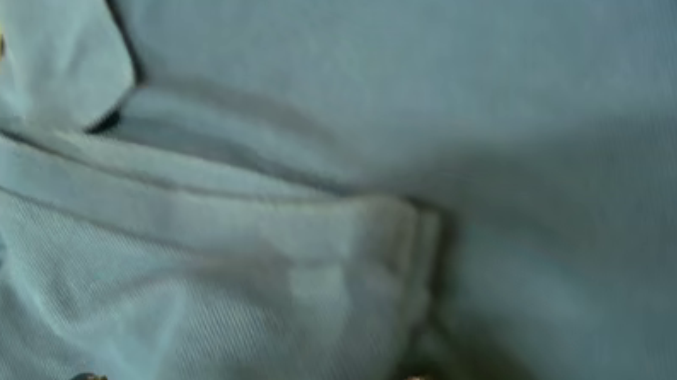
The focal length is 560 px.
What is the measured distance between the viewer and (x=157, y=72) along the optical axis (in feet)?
0.674

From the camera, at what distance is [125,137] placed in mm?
197

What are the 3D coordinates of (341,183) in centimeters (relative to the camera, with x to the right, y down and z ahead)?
(0.0, -0.2, 17.9)

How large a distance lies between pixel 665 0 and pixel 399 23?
0.067 metres

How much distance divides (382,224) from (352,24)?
67mm

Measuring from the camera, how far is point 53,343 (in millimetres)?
184

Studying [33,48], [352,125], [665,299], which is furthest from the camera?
[33,48]

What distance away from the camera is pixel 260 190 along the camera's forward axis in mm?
177

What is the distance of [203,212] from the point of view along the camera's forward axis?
0.581 feet

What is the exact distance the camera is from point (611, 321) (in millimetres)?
154

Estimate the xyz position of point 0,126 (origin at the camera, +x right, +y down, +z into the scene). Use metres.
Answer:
(-0.135, -0.026, 0.204)

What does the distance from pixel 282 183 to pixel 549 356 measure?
90mm

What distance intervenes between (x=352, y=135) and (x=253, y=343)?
7.2 cm

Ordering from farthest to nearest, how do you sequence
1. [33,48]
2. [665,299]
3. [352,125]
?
1. [33,48]
2. [352,125]
3. [665,299]

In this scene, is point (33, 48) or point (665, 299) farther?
point (33, 48)

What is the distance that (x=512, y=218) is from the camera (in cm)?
16.3

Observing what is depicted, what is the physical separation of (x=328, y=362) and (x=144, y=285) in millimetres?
64

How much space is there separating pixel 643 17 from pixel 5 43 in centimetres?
21.9

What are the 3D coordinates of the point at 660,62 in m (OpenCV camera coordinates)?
(0.080, -0.032, 0.154)

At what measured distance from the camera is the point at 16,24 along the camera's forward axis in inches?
8.13

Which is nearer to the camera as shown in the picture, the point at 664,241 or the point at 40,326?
the point at 664,241

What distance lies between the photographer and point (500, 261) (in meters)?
0.163

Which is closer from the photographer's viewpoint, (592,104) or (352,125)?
(592,104)
